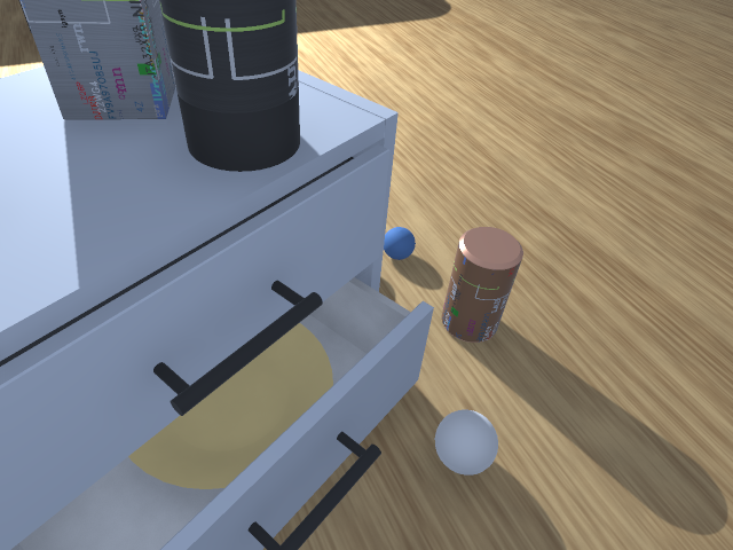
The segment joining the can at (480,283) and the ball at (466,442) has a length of 0.161m.
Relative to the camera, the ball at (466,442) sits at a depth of 0.453m.
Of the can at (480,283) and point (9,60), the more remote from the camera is point (9,60).
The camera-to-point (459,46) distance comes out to 1.263m.
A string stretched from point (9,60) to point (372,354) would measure 1.088m.
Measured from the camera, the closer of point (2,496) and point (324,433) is point (2,496).
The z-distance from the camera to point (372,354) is 0.421m.
